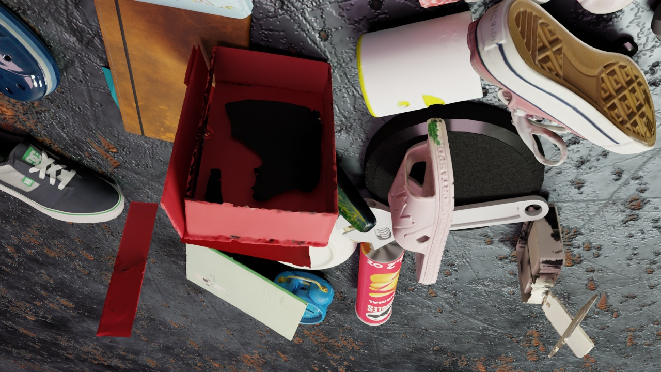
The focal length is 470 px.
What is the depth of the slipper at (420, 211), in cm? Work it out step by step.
Edge pixels: (430, 118), (429, 284)
Real size across the view ≈ 19.5 cm
Size in the image = √((430 - 429)² + (284 - 118)²) = 166 px
Distance = focal length · real size / size in the image = 470 · 19.5 / 166 = 55.2 cm
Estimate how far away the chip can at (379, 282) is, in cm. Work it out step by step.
Edge pixels: (385, 245), (379, 325)
Real size across the view ≈ 13.7 cm
Size in the image = √((385 - 379)² + (325 - 245)²) = 80 px
Distance = focal length · real size / size in the image = 470 · 13.7 / 80 = 80.5 cm
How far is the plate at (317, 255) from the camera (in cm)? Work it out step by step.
Edge pixels: (286, 265), (344, 227)
Real size across the view ≈ 11.5 cm
Size in the image = √((344 - 286)² + (265 - 227)²) = 69 px
Distance = focal length · real size / size in the image = 470 · 11.5 / 69 = 78.3 cm
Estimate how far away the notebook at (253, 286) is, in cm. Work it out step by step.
Edge pixels: (186, 253), (299, 322)
Real size across the view ≈ 25.1 cm
Size in the image = √((299 - 186)² + (322 - 253)²) = 132 px
Distance = focal length · real size / size in the image = 470 · 25.1 / 132 = 89.4 cm
